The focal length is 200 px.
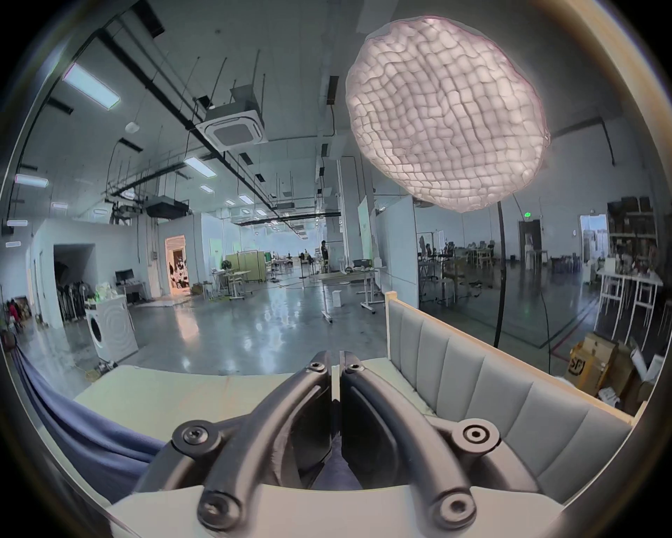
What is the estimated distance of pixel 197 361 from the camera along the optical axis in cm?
186.0

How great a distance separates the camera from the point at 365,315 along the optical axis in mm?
3277

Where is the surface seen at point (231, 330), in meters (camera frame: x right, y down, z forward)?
(-1.796, 1.040, 2.989)

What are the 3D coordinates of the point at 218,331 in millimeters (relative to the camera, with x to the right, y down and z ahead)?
(-2000, 1058, 2888)

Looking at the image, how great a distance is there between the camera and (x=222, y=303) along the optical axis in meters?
4.900

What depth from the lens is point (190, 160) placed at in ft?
10.212

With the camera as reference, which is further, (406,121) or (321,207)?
(321,207)

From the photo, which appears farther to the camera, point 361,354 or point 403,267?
point 403,267

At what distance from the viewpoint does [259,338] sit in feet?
8.692

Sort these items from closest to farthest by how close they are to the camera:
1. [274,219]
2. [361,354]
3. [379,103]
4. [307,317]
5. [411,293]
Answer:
[379,103] < [361,354] < [411,293] < [307,317] < [274,219]

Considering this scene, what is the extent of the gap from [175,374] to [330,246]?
22.716 ft

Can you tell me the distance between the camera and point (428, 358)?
65.0cm

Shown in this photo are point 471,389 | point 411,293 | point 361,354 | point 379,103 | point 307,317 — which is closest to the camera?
point 471,389

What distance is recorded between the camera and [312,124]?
521.4cm

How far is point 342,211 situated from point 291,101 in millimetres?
3734

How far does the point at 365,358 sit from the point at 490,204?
1.798 meters

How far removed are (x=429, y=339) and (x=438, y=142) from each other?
76.2cm

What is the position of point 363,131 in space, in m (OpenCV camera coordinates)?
(0.129, -0.656, 0.797)

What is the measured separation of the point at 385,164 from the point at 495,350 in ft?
3.004

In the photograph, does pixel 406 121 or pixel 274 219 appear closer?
pixel 406 121

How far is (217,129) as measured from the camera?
228.8 centimetres

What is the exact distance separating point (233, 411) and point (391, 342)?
0.870 metres

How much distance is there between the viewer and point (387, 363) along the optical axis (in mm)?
991
